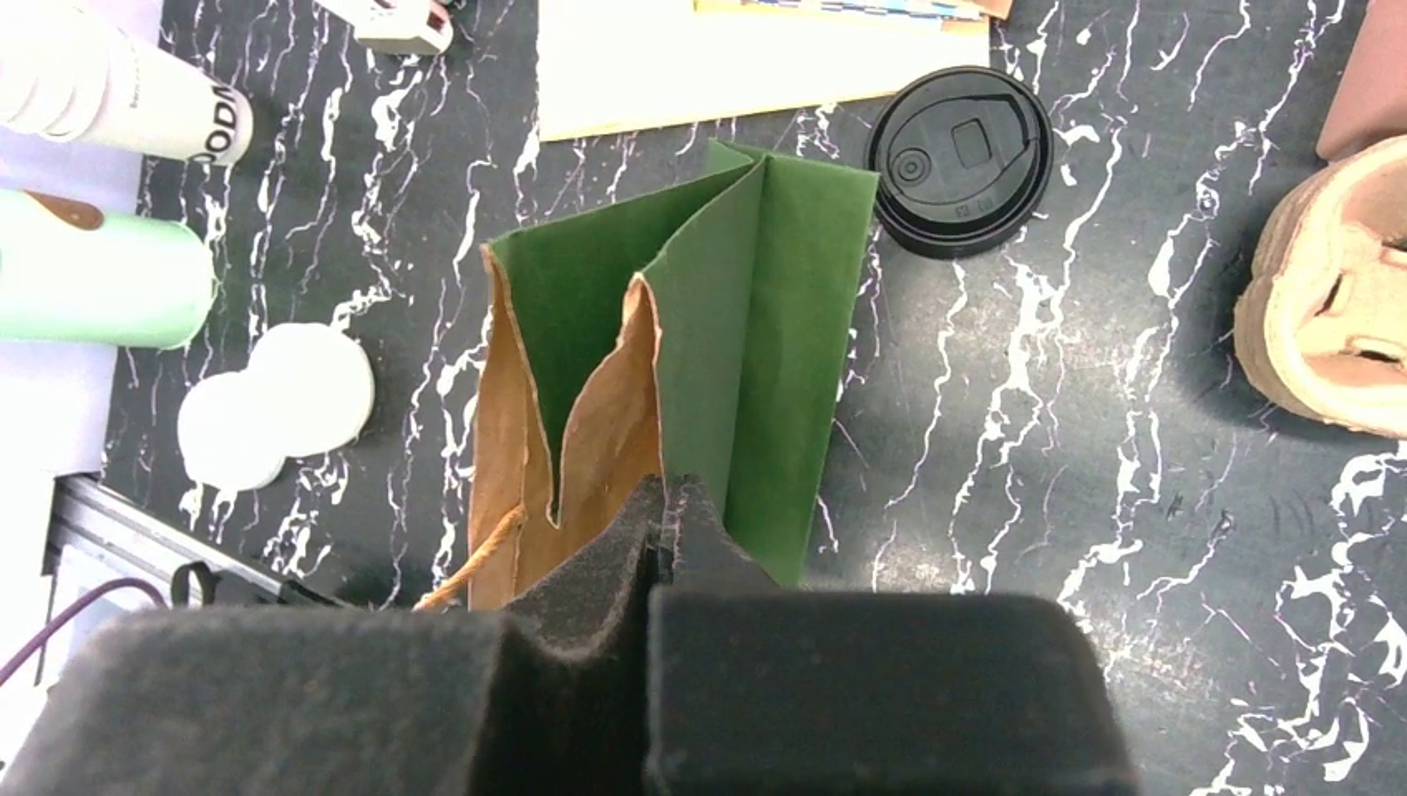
the black lid, width
A rough figure will do.
Looks like 0.09 metres.

Given the paper bag and the black lid, return the one farther from the camera.
That's the black lid.

Estimate the distance that separates the black lid at (959, 148) and the paper bag at (676, 294). A rough figure will do.
Somewhere around 0.25 metres.

